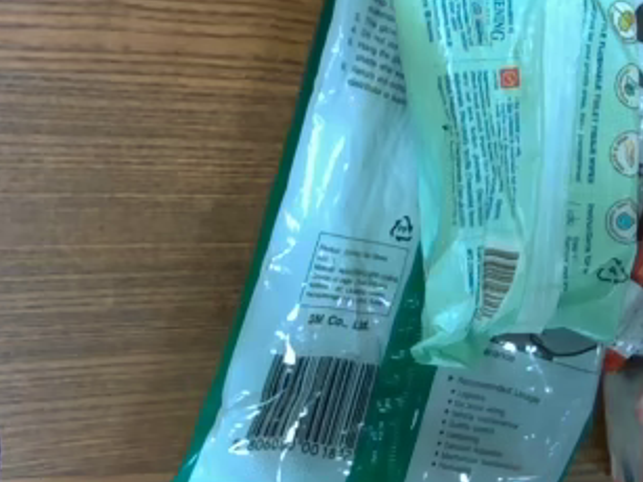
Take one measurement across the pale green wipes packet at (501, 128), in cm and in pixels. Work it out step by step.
True size ≈ 6.4 cm
Edges: (416, 135), (637, 118)
Apparent size = √((637 − 416)² + (135 − 118)²) = 222 px
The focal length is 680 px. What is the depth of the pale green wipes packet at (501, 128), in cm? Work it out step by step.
Depth = focal length × true size ÷ apparent size = 680 × 6.4 ÷ 222 = 19.6 cm
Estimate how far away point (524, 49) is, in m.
0.180
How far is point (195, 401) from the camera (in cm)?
21.1
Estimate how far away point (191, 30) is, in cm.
19.5
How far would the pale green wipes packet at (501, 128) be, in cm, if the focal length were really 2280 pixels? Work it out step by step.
Depth = focal length × true size ÷ apparent size = 2280 × 6.4 ÷ 222 = 65.7 cm
